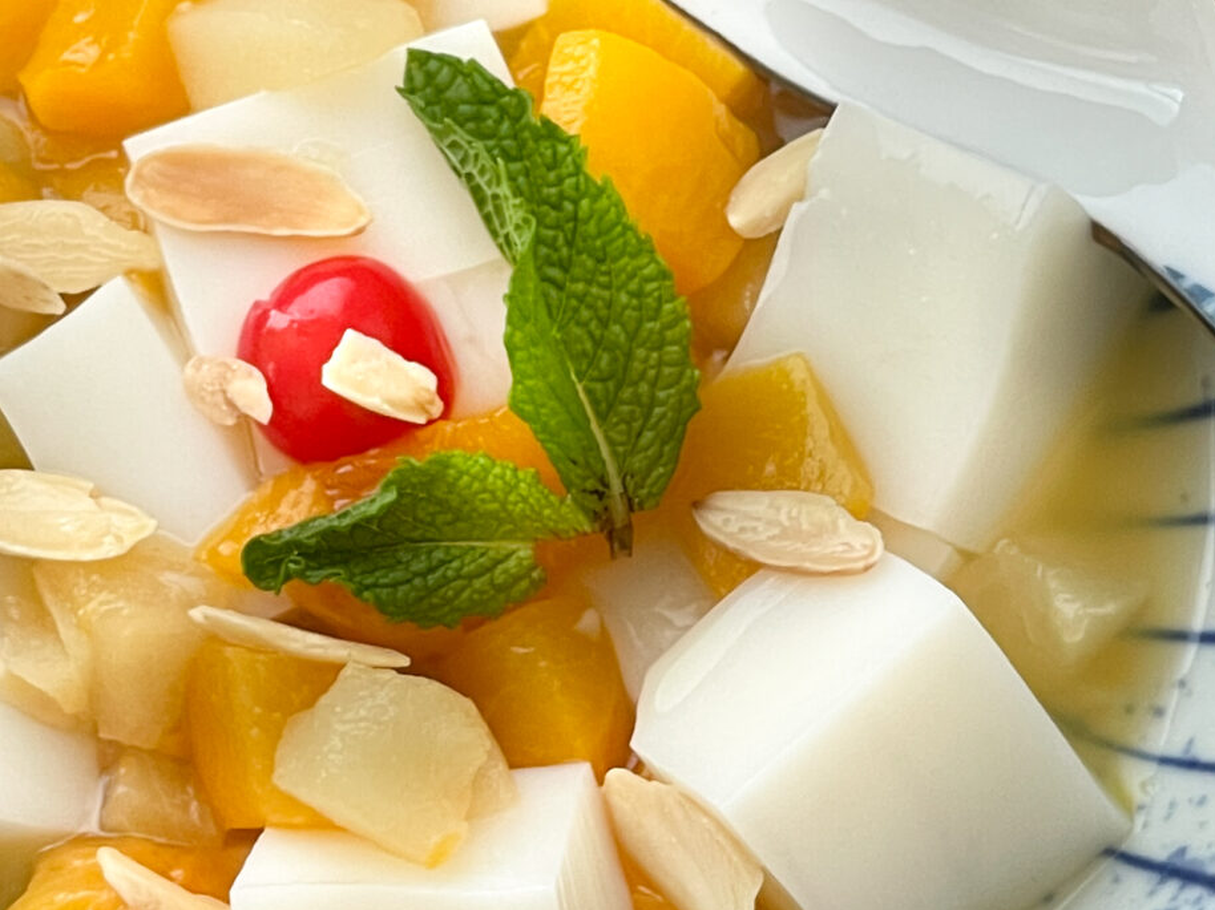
1. 20cm — is the white ceramic spoon closer than that to the camera? True or false?
False
2. Give me the depth of the mint sprig at (569, 294). Report lengths in cm. Round it. Tell me briefly.
About 30cm.
3. Depth reading at point (325, 350) in cm? Round it. Tell me briefly.
I'd estimate 31cm.
4. What depth does the camera see point (578, 53) at in cm? Round it. Tell me briefly.
About 32cm from the camera.
5. I'm wondering how far the white ceramic spoon at (1032, 35) is from the mint sprig at (569, 294). Report lengths in cm. Round it. Tell me briefly.
About 5cm apart.
6. Estimate how far from the lens point (815, 777) is. Report lengths in cm. Round it. Tell me briefly.
I'd estimate 29cm.
7. From this vantage point, how far off is point (140, 314) in cm? Round it. Tell me briefly.
Its depth is about 31cm.
